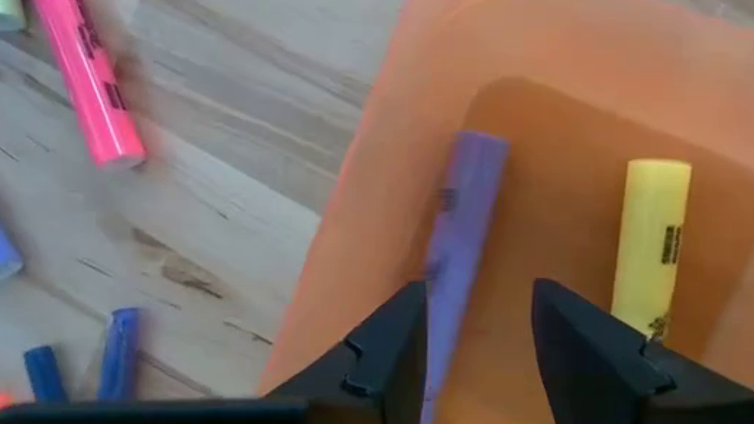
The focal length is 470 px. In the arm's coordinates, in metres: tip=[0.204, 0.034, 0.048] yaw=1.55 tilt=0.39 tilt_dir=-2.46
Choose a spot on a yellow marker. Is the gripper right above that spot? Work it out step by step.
Yellow marker: pixel (657, 175)
Spot straight below the gripper: (514, 257)
Error right in the picture ≈ 0.044 m
Error up in the picture ≈ 0.029 m
Picture right, in the arm's axes = (cos(yaw), sin(yaw)) = (cos(1.55), sin(1.55)) = (0.021, 1.000)
Picture up, in the arm's axes = (-sin(yaw), cos(yaw)) = (-1.000, 0.021)
Move = error right * picture right + error up * picture up = 0.044 * (0.021, 1.000) + 0.029 * (-1.000, 0.021) = (-0.028, 0.045) m
New position = tip + move = (0.204, 0.034) + (-0.028, 0.045) = (0.176, 0.079) m
Length of the move = sqrt((-0.028)^2 + 0.045^2) = 0.053 m
Lined up (within 0.02 m)? 0.053 >= 0.02, so no
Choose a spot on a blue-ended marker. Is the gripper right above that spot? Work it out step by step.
Blue-ended marker: pixel (117, 371)
Spot straight below the gripper: (514, 257)
Error right in the picture ≈ -0.166 m
Error up in the picture ≈ -0.054 m
Picture right, in the arm's axes = (cos(yaw), sin(yaw)) = (cos(1.55), sin(1.55)) = (0.021, 1.000)
Picture up, in the arm's axes = (-sin(yaw), cos(yaw)) = (-1.000, 0.021)
Move = error right * picture right + error up * picture up = -0.166 * (0.021, 1.000) + (-0.054) * (-1.000, 0.021) = (0.051, -0.167) m
New position = tip + move = (0.204, 0.034) + (0.051, -0.167) = (0.255, -0.133) m
Length of the move = sqrt(0.051^2 + (-0.167)^2) = 0.175 m
Lined up (within 0.02 m)? 0.175 >= 0.02, so no
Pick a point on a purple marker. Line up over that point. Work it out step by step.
Purple marker: pixel (481, 151)
Spot straight below the gripper: (514, 257)
Error right in the picture ≈ -0.010 m
Error up in the picture ≈ 0.037 m
Picture right, in the arm's axes = (cos(yaw), sin(yaw)) = (cos(1.55), sin(1.55)) = (0.021, 1.000)
Picture up, in the arm's axes = (-sin(yaw), cos(yaw)) = (-1.000, 0.021)
Move = error right * picture right + error up * picture up = -0.010 * (0.021, 1.000) + 0.037 * (-1.000, 0.021) = (-0.037, -0.009) m
New position = tip + move = (0.204, 0.034) + (-0.037, -0.009) = (0.167, 0.025) m
Length of the move = sqrt((-0.037)^2 + (-0.009)^2) = 0.038 m
Lined up to begin with (within 0.02 m)? 0.038 >= 0.02, so no
